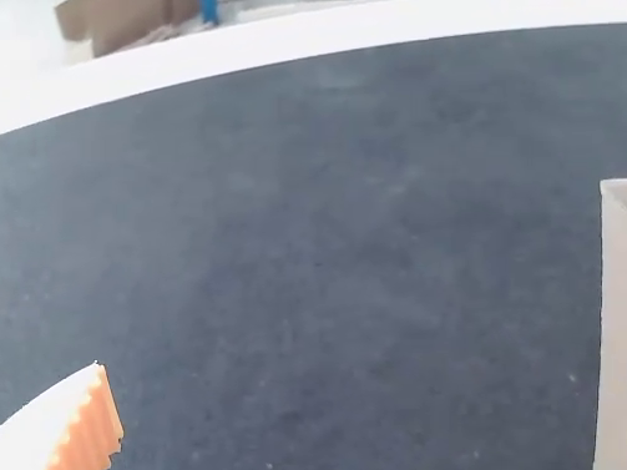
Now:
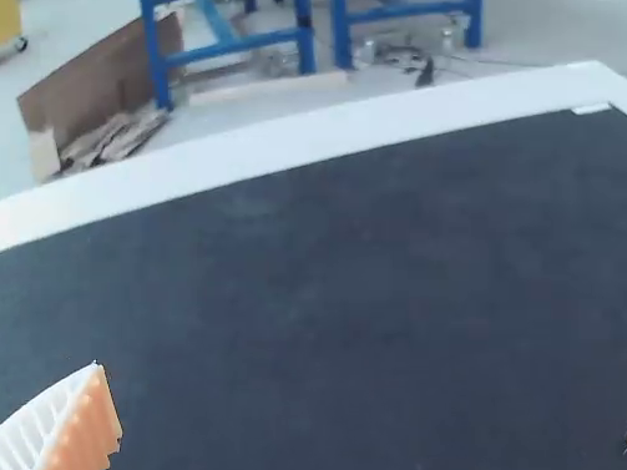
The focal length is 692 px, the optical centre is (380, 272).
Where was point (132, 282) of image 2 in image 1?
[194, 151]
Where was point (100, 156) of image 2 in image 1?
hidden
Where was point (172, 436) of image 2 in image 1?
[244, 329]
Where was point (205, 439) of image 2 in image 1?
[288, 333]
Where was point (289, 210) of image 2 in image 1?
[382, 84]
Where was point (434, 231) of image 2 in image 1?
[551, 117]
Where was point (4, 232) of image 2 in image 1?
[39, 105]
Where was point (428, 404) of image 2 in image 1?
[569, 301]
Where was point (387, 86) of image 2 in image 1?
hidden
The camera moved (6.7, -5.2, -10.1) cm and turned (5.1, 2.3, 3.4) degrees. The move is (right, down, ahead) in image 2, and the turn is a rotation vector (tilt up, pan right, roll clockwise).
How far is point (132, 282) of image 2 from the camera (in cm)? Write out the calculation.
Match in image 1: (194, 151)
Lens distortion: too large to triangulate
Depth by eye ≈ 65.2 cm
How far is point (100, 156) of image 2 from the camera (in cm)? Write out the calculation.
Match in image 1: hidden, so can't triangulate
Depth by eye ≈ 245.0 cm
